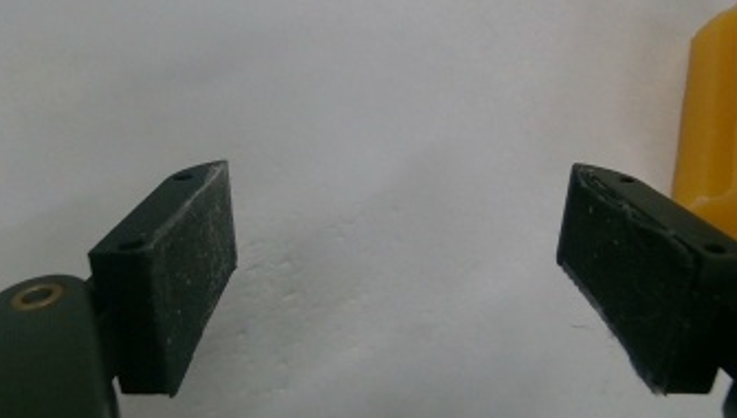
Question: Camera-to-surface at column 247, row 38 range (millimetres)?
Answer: Its depth is about 163 millimeters.

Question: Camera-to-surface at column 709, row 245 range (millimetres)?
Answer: Its depth is about 72 millimeters.

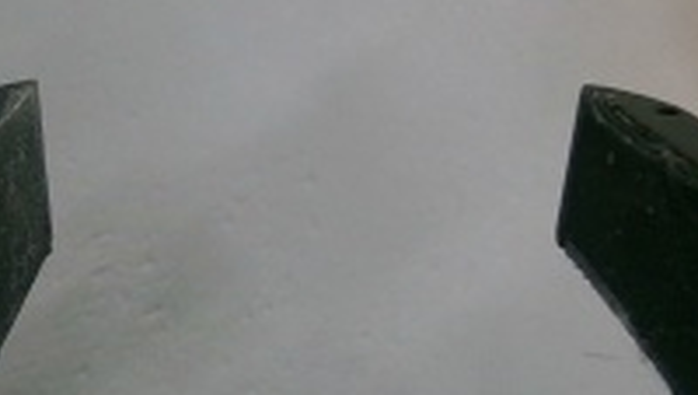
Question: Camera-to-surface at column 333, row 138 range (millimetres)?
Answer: Its depth is about 161 millimeters.

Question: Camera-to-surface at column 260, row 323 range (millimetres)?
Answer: Its depth is about 142 millimeters.

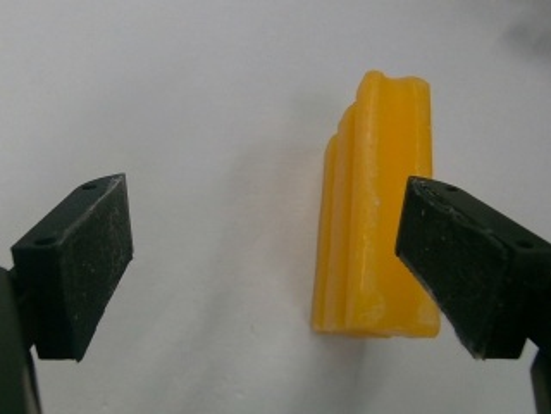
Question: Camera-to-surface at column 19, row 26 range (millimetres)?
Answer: Its depth is about 234 millimeters.

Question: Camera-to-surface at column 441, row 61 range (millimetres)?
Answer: Its depth is about 261 millimeters.

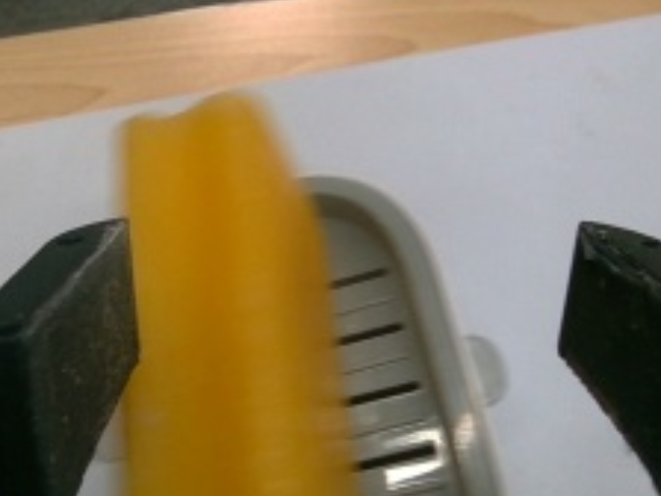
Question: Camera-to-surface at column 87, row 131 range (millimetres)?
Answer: Its depth is about 233 millimeters.

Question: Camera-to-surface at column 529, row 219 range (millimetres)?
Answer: Its depth is about 243 millimeters.

